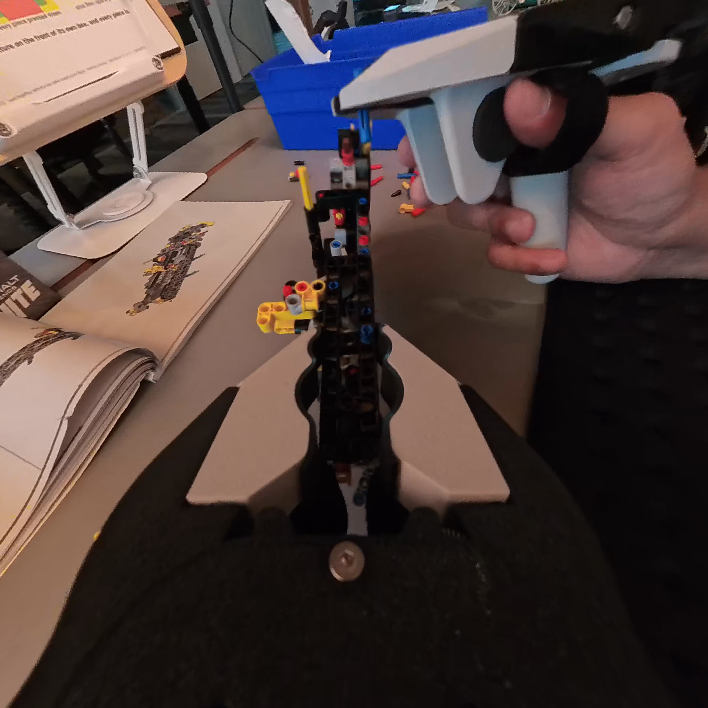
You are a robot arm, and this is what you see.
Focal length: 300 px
In this photo, does the long black studded beam assembly located at (346,306) lie less than 6 cm from the point the shot was taken from?
(A) Yes (B) No
Answer: (B)
Please estimate how far the spot at (189,410) lies from the spot at (524,27).
(A) 53.1 cm (B) 26.5 cm
Answer: (B)
Estimate the true distance between the table located at (440,268) and the long black studded beam assembly located at (346,306).
(A) 30.2 cm (B) 16.1 cm
Answer: (B)
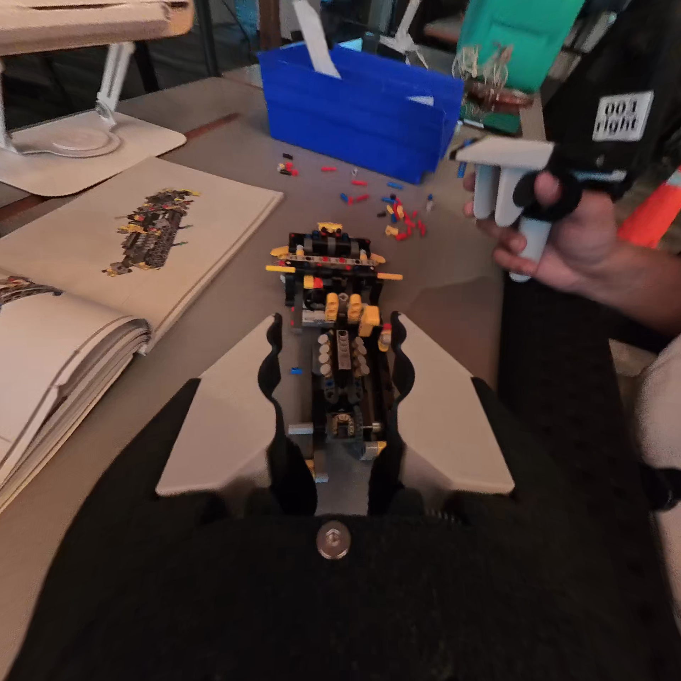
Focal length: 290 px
In this photo, does the half-built lego chassis located at (339,331) lie less than 30 cm from the point the shot was taken from?
(A) No (B) Yes
Answer: (B)
Please estimate how far the spot at (162,267) lies from the half-built lego chassis located at (339,331).
(A) 19.0 cm (B) 31.8 cm (C) 11.4 cm (D) 53.1 cm
Answer: (A)
Estimate the true distance between the spot at (558,261) and the spot at (48,114).
(A) 176.7 cm (B) 77.1 cm (C) 116.8 cm (D) 267.5 cm
Answer: (D)
